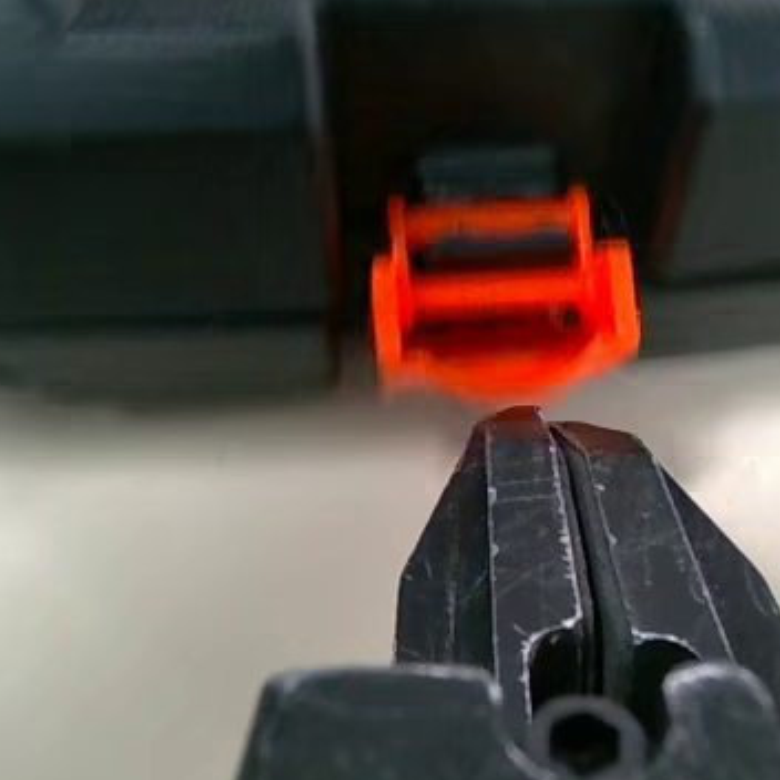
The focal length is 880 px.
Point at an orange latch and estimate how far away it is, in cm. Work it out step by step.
Pixel: (499, 298)
Endpoints: (374, 303), (635, 290)
Size in pixels = sqrt((635 - 374)**2 + (303 - 290)**2) = 261 px
Real size ~ 2.8 cm
Depth = focal length * real size / size in pixels = 880 * 2.8 / 261 = 9.4 cm
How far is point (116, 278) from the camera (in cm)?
9.2
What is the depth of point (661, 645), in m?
0.062
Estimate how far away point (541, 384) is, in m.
0.103
